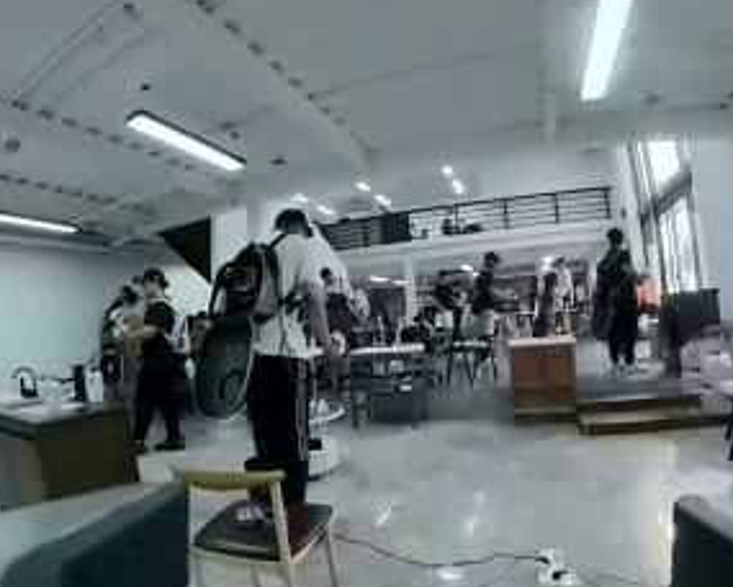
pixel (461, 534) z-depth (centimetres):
164
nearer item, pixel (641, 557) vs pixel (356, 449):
pixel (641, 557)
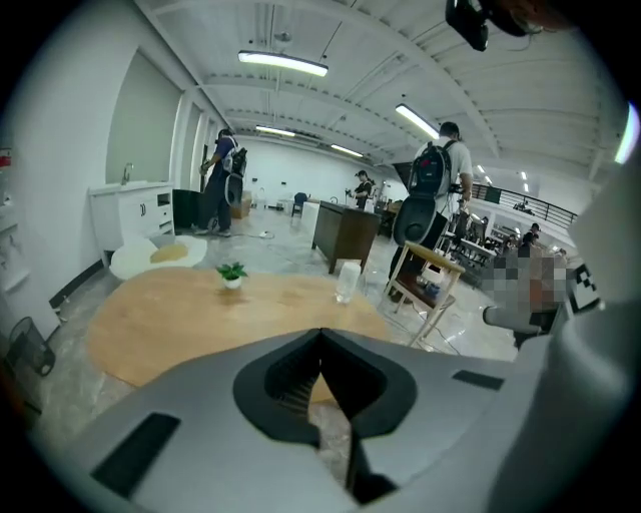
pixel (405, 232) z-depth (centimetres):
113
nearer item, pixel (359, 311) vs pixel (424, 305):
pixel (359, 311)
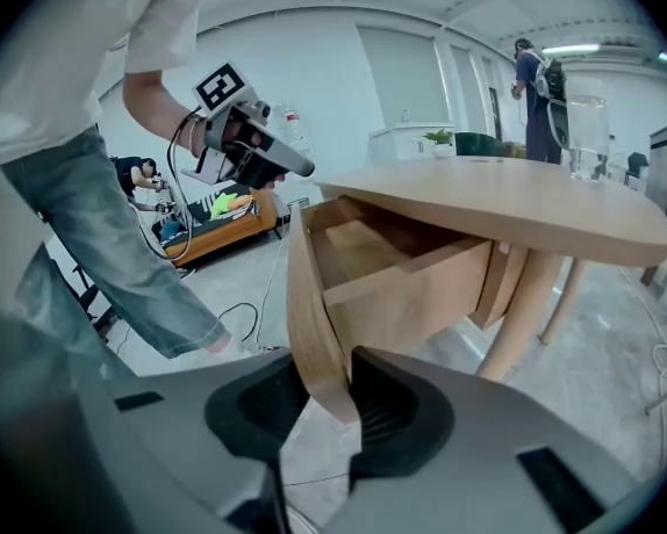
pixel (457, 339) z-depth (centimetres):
44
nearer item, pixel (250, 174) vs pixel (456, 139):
pixel (250, 174)
